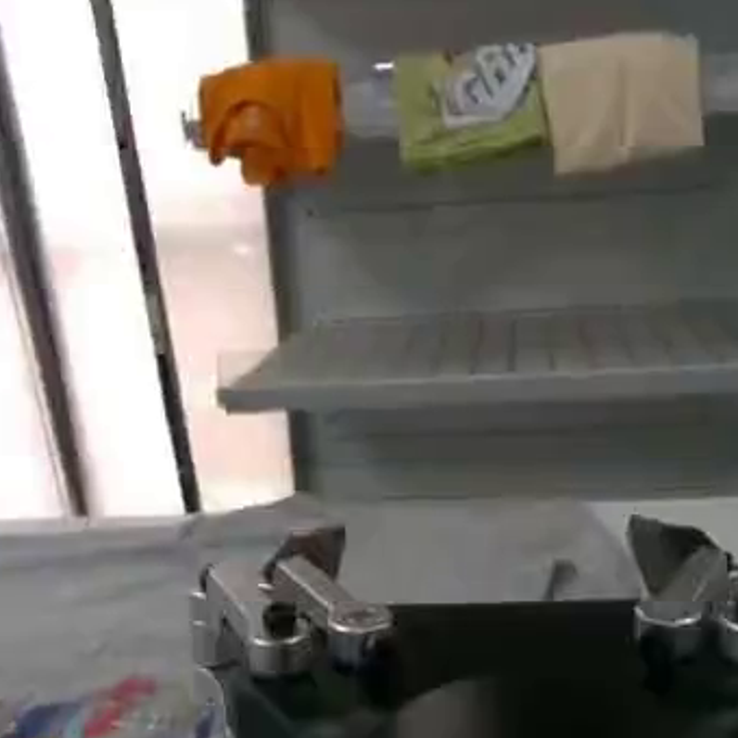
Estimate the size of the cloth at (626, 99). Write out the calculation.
Real size ~ 18.9 cm
Edge pixels: (548, 111), (700, 89)
Apparent size = sqrt((700 - 548)**2 + (111 - 89)**2) = 154 px
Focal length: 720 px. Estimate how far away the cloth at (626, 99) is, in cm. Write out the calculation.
Distance from the camera = focal length * real size / apparent size = 720 * 18.9 / 154 = 88.4 cm
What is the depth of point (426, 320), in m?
1.339
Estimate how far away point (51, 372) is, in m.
1.718
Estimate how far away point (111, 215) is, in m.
1.604
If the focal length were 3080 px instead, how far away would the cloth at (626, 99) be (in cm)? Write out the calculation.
Distance from the camera = focal length * real size / apparent size = 3080 * 18.9 / 154 = 378.0 cm
